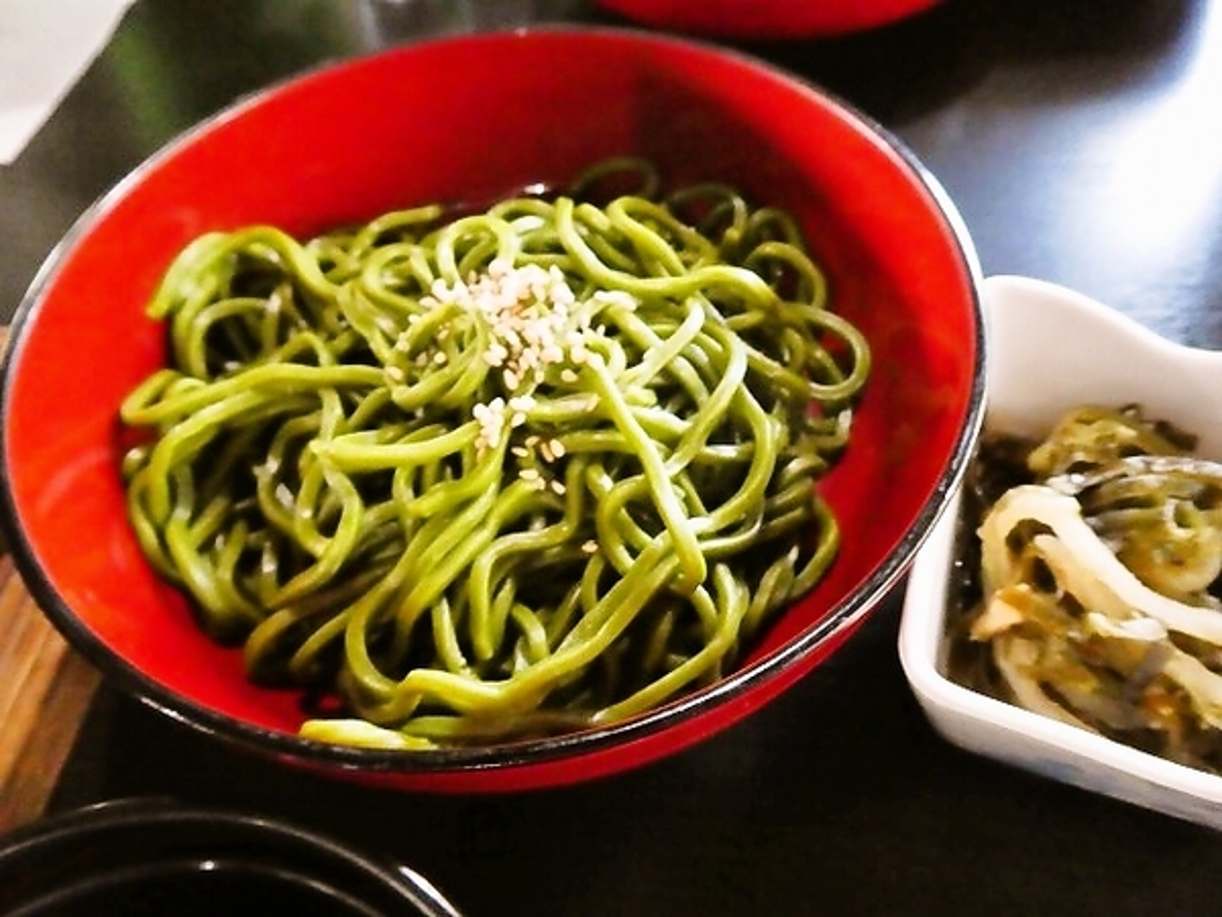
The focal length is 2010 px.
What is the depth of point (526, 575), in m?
0.32
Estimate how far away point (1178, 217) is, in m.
0.39
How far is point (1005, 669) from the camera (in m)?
0.30
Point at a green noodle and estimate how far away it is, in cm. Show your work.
Location: (495, 455)
Edge pixels: (129, 510), (856, 394)
Size in pixels = √((856 − 129)² + (510 − 394)²) = 736 px
Physical size ≈ 12.0 cm
Depth = focal length × physical size / size in pixels = 2010 × 12.0 / 736 = 32.8 cm
